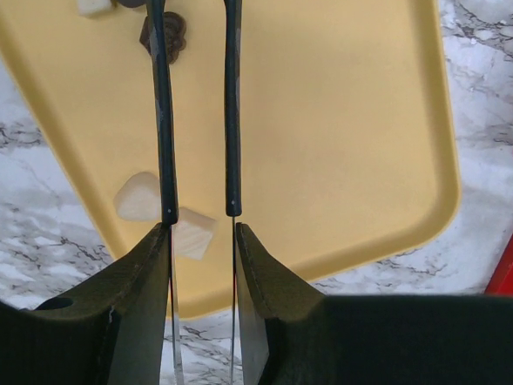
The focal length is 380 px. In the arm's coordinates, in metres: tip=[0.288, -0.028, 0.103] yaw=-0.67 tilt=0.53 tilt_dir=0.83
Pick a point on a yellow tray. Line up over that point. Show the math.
Yellow tray: at (352, 178)
Spot straight below the gripper: (201, 164)
Gap right in the picture ≈ 0.096 m
Gap up in the picture ≈ -0.010 m
Picture right, in the arm's axes = (cos(yaw), sin(yaw)) = (cos(-0.67), sin(-0.67)) = (0.784, -0.621)
Picture up, in the arm's axes = (-sin(yaw), cos(yaw)) = (0.621, 0.784)
Move = gap right × picture right + gap up × picture up = 0.096 × (0.784, -0.621) + (-0.010) × (0.621, 0.784) = (0.069, -0.067) m
Goal = tip + move = (0.288, -0.028) + (0.069, -0.067) = (0.357, -0.095) m
Distance to move = √(0.069² + (-0.067)²) = 0.096 m
Lined up to begin with (within 0.02 m)? 0.096 ≥ 0.02, so no
